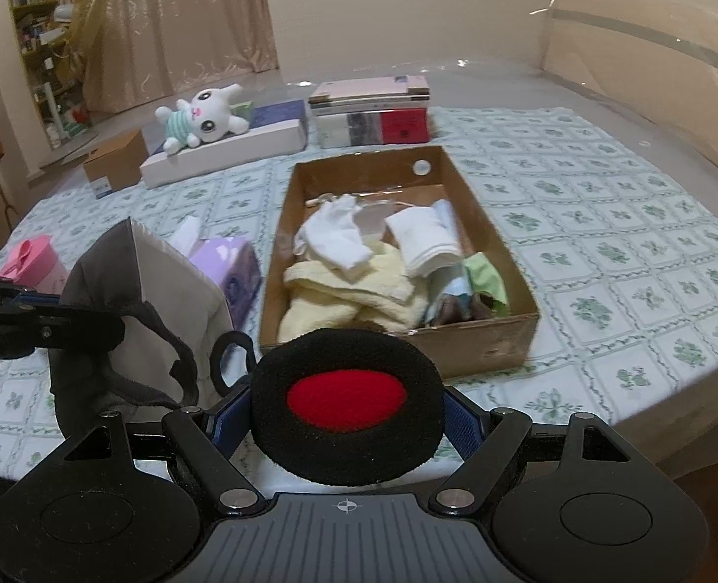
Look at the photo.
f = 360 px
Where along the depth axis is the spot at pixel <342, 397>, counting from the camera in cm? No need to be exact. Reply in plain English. Around 13 cm.
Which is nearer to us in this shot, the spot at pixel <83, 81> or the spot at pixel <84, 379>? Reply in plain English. The spot at pixel <84, 379> is in front.
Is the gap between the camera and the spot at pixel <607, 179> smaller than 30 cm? no
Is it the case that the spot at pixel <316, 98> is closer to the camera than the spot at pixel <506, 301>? no
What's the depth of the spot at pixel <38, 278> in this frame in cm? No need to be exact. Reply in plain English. The spot at pixel <38, 278> sits about 30 cm away.
